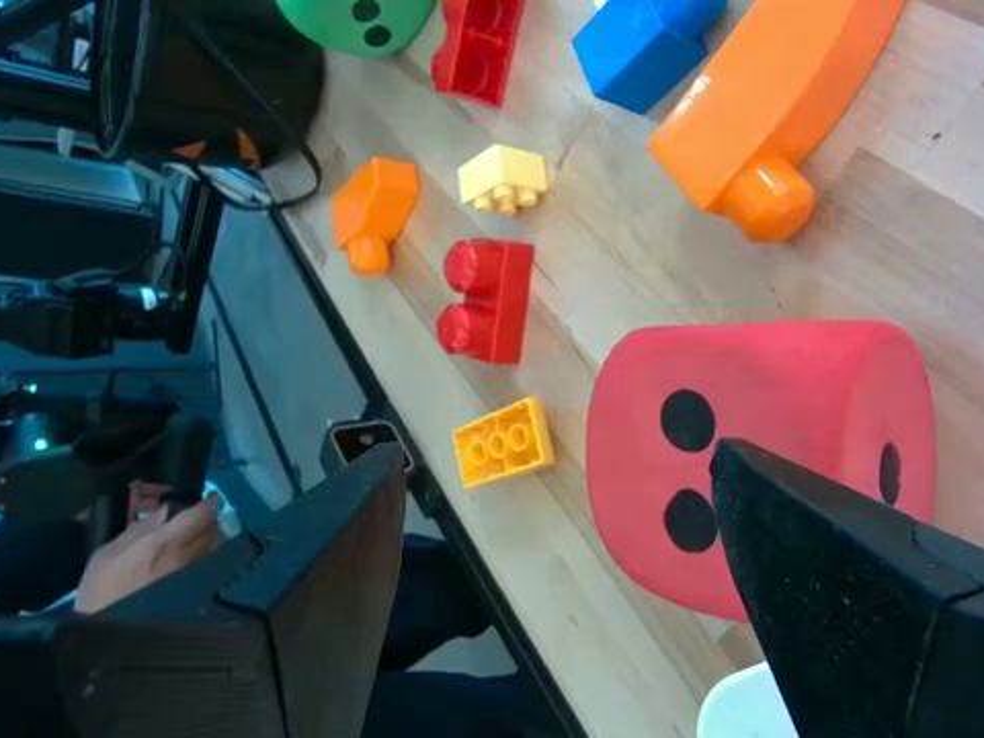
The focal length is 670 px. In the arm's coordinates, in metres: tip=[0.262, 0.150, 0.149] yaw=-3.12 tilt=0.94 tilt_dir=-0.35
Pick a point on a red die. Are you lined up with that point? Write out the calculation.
Red die: at (792, 398)
Spot straight below the gripper: (835, 429)
Error right in the picture ≈ -0.009 m
Error up in the picture ≈ 0.008 m
Picture right, in the arm's axes = (cos(yaw), sin(yaw)) = (cos(-3.12), sin(-3.12)) = (-1.000, -0.022)
Picture up, in the arm's axes = (-sin(yaw), cos(yaw)) = (0.022, -1.000)
Move = error right × picture right + error up × picture up = -0.009 × (-1.000, -0.022) + 0.008 × (0.022, -1.000) = (0.009, -0.008) m
Target = tip + move = (0.262, 0.150) + (0.009, -0.008) = (0.271, 0.142) m
Length of the move = √(0.009² + (-0.008)²) = 0.012 m
Lined up (within 0.02 m)? 0.012 < 0.02, so yes
